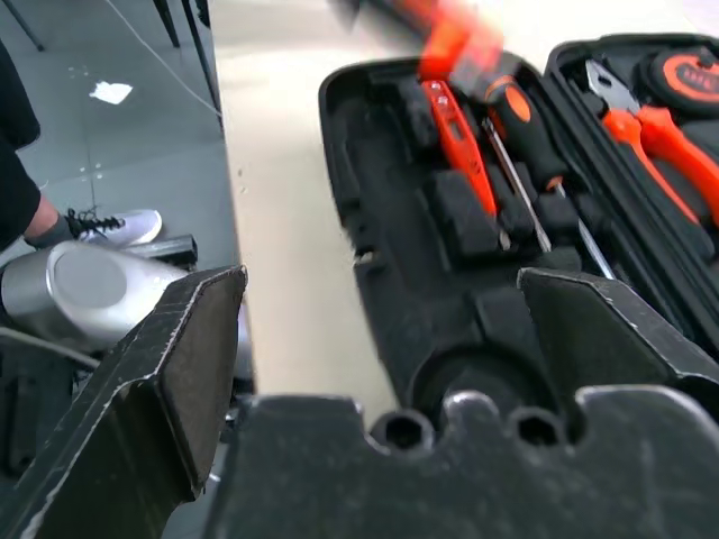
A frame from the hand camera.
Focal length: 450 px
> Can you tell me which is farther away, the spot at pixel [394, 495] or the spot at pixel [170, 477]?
The spot at pixel [170, 477]
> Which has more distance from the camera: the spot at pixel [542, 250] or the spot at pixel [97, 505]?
The spot at pixel [542, 250]
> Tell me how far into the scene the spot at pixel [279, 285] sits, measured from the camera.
0.21 metres
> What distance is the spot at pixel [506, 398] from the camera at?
0.18 metres
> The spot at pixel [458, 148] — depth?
0.24 metres
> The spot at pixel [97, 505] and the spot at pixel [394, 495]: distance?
0.04 metres
